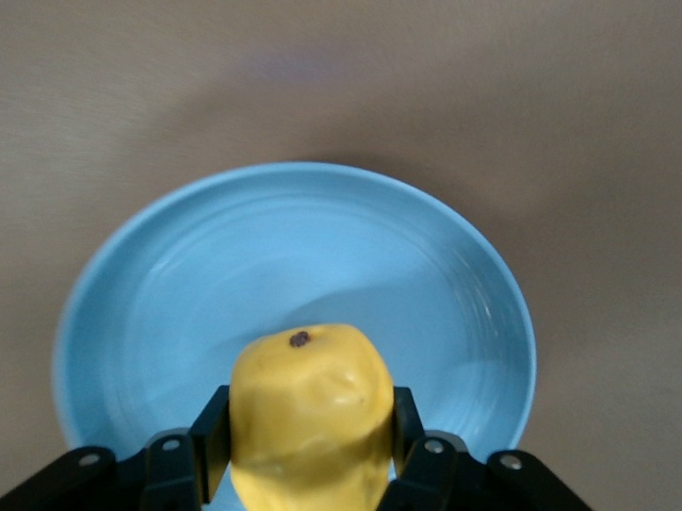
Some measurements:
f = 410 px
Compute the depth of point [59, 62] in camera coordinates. 0.149 m
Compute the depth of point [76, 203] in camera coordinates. 0.164 m
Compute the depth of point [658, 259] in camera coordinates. 0.187 m
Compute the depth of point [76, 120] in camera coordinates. 0.155 m
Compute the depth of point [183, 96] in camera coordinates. 0.155 m
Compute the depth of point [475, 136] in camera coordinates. 0.166 m
